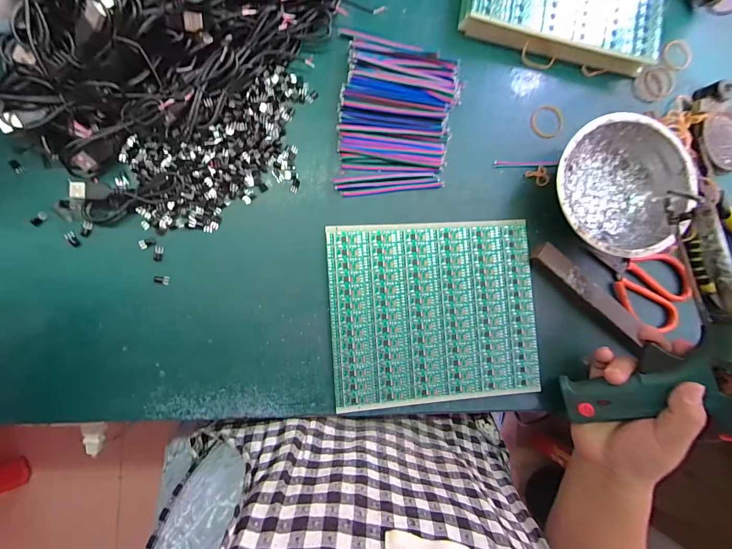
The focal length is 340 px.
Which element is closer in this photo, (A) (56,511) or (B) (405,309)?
(B) (405,309)

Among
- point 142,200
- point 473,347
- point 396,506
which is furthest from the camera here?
point 473,347

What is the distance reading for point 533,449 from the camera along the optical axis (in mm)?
1005

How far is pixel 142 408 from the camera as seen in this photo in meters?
0.28

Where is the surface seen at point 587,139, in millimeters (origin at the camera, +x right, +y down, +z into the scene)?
(205, -125, 312)

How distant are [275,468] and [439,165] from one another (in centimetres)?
28.8

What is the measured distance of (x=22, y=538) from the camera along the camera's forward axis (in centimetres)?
76.4

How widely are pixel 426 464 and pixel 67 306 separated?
1.071 feet

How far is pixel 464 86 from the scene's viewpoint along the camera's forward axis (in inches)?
12.87

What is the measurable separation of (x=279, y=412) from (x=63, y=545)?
99.0 centimetres

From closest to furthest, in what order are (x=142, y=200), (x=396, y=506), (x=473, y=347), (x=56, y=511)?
(x=396, y=506)
(x=142, y=200)
(x=473, y=347)
(x=56, y=511)

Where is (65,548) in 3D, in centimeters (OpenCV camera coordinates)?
(-72.4, 66.0, 80.9)

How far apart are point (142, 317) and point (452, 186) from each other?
0.30 m

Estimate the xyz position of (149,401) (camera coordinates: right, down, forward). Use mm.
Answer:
(-179, 105, 279)

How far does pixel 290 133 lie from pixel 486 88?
19.8cm

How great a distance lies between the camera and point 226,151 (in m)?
0.29

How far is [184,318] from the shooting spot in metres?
0.29

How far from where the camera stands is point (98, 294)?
279mm

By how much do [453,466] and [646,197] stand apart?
31.2 cm

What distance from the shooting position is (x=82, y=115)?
265 mm

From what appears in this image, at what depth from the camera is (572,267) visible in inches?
12.50

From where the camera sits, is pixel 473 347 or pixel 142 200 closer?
pixel 142 200

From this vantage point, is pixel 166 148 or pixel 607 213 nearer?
pixel 166 148
